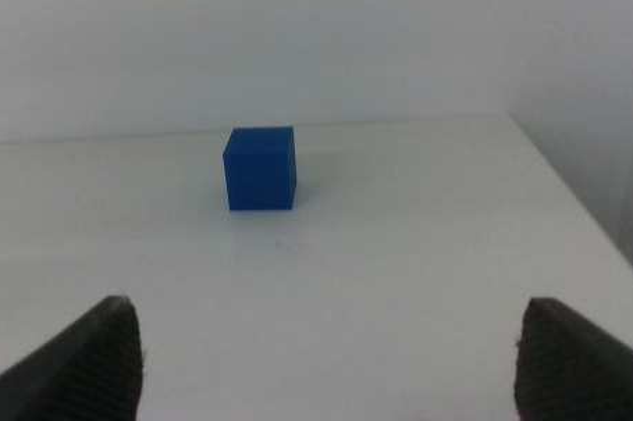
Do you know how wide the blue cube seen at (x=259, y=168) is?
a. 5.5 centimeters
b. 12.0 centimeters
a

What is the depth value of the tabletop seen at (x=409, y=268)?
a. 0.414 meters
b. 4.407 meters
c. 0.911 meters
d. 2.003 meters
a

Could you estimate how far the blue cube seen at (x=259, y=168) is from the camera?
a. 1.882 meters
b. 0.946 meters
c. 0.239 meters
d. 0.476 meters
d

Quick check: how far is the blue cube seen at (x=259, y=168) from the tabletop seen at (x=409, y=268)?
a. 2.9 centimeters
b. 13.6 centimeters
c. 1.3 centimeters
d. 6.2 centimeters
b

